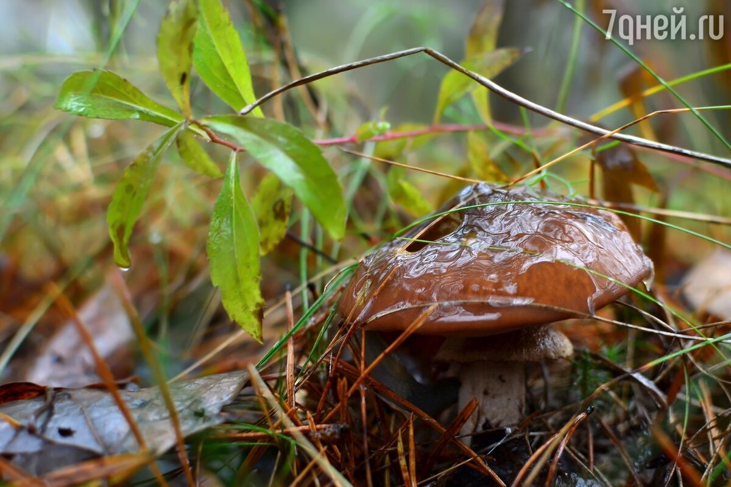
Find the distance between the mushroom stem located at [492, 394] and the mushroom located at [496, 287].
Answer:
Around 1.9 inches.
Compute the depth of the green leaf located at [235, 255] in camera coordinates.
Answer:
Around 5.6 inches.
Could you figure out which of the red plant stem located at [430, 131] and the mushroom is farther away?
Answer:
The red plant stem.
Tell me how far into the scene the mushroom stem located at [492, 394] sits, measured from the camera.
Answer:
Around 6.7 inches.
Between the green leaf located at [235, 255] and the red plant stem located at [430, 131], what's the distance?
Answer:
Around 3.4 inches.
